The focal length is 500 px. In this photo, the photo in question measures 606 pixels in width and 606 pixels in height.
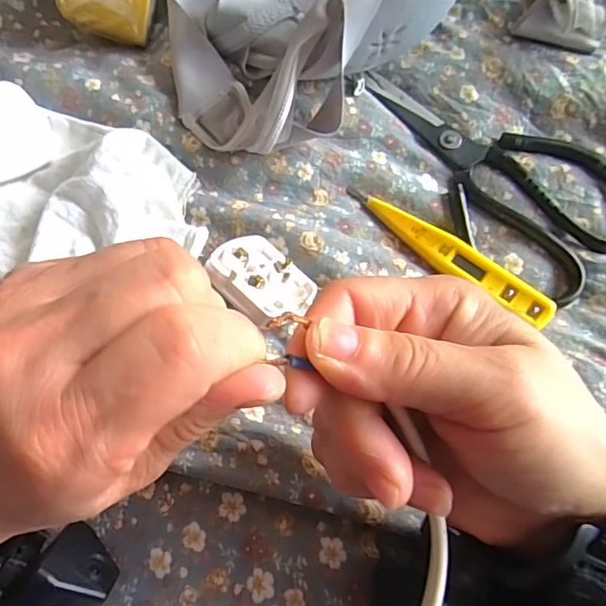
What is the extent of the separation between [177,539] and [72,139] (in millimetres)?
232

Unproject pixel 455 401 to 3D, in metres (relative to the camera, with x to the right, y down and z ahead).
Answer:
(0.042, 0.028, 0.139)

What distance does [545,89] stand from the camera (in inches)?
12.12

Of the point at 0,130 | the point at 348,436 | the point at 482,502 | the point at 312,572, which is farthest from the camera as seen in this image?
the point at 0,130

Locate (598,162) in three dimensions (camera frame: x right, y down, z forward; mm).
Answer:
(167, -78, 299)

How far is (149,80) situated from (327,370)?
24.5cm

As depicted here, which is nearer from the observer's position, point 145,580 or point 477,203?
point 145,580

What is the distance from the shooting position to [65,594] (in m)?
0.174

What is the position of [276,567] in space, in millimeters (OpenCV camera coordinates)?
(-12, 116, 206)

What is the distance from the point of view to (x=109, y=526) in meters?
0.219

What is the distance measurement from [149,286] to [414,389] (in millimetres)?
77

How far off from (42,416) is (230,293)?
13.5 cm

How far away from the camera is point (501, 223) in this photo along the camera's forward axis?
11.50 inches

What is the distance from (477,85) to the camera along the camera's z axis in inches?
12.30

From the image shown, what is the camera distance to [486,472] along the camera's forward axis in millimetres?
146

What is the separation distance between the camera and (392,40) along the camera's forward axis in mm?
274

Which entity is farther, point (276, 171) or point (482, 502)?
point (276, 171)

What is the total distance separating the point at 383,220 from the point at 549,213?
0.095 m

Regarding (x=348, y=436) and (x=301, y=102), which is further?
(x=301, y=102)

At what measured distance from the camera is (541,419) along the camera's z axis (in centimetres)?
13.5

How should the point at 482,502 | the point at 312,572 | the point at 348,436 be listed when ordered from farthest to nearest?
the point at 312,572, the point at 482,502, the point at 348,436

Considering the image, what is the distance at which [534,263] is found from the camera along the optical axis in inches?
11.13

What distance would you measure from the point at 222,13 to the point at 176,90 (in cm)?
4.7
